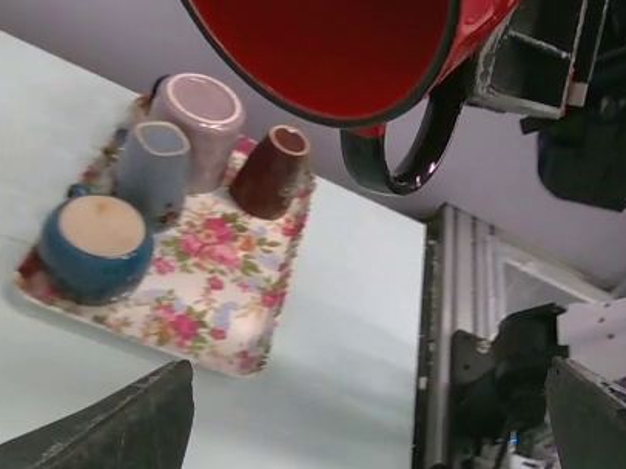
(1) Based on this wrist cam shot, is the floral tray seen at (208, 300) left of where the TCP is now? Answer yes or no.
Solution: Yes
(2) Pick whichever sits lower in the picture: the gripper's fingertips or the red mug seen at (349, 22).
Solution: The gripper's fingertips
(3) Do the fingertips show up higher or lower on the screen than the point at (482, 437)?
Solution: Higher
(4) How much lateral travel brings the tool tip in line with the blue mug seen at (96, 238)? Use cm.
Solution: Left 21.6 centimeters
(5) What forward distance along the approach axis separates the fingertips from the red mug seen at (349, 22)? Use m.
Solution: Around 0.101 meters
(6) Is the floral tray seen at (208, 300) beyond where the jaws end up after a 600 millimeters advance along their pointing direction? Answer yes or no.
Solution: No
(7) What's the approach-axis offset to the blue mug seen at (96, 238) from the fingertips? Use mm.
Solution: Around 254 millimeters
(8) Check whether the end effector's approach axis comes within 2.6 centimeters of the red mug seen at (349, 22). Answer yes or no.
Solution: No
